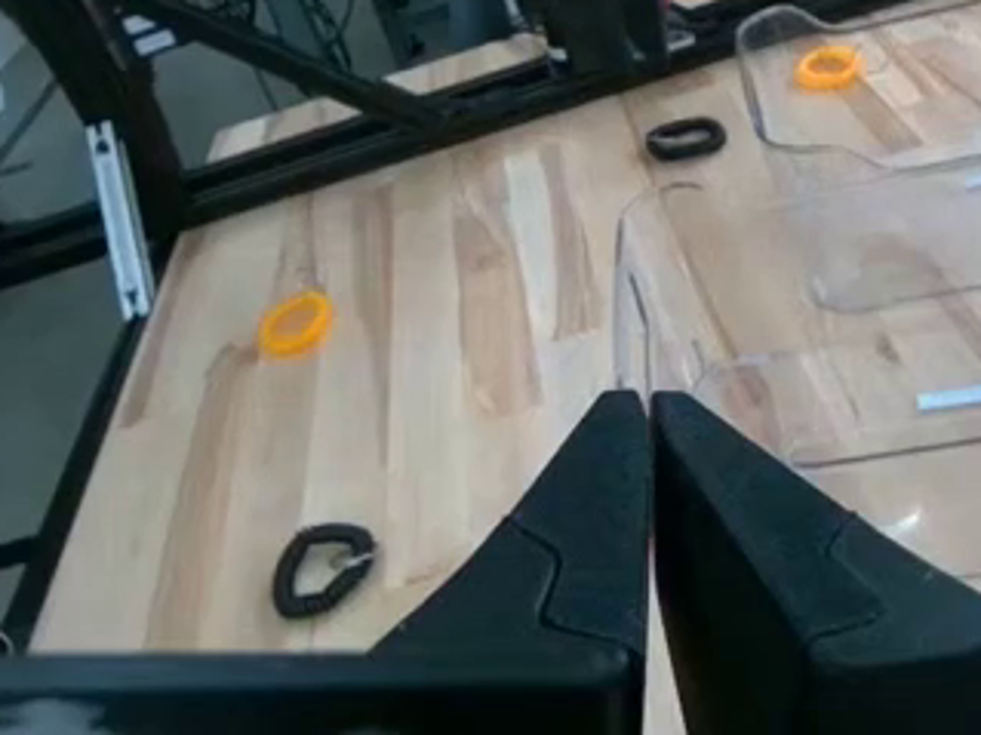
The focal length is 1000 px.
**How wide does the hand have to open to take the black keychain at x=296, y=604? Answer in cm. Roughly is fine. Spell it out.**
five centimetres

